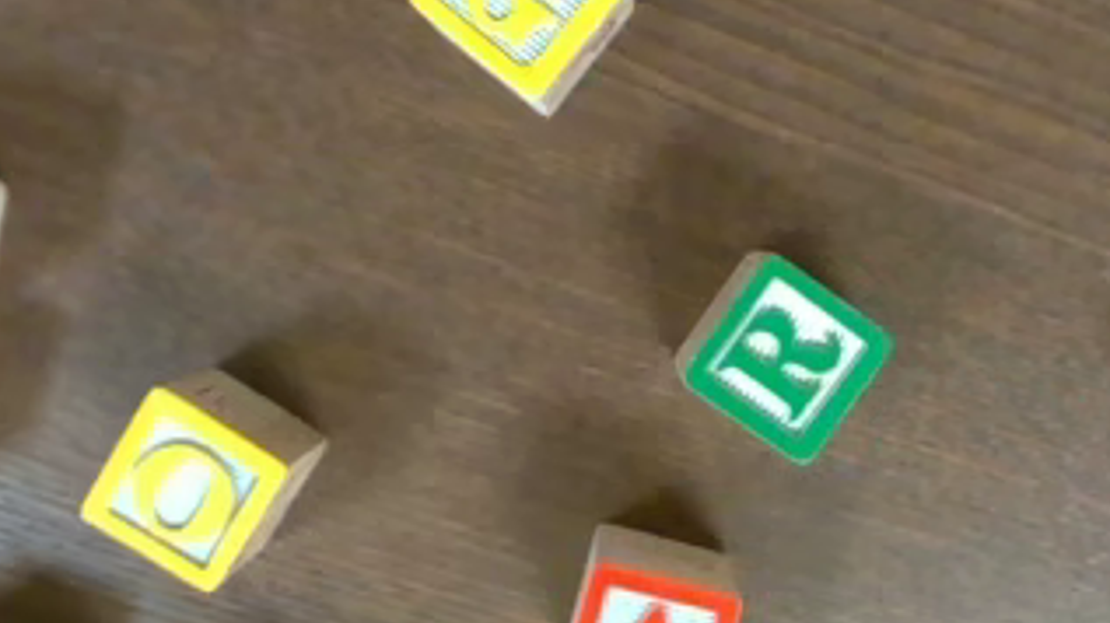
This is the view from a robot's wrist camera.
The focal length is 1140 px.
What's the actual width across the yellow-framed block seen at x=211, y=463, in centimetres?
3 centimetres, roughly.
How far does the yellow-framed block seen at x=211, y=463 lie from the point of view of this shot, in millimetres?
218 millimetres.
